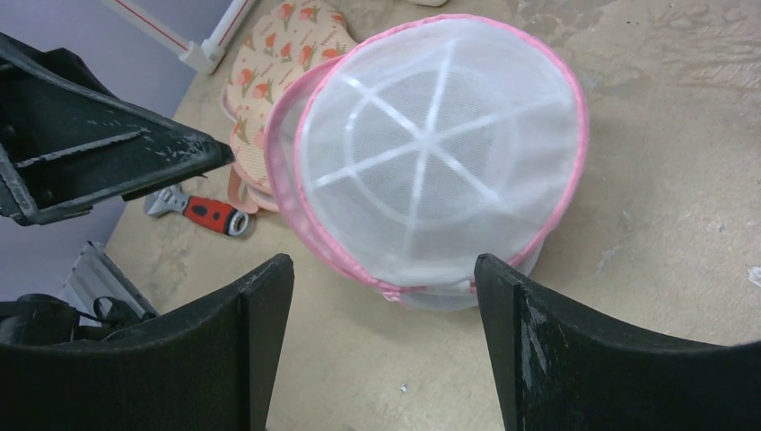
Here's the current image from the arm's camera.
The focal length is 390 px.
Q: how far are the fingertips from the red-handled wrench at pixel (213, 213)? Roughly is fine.
Answer: 37 cm
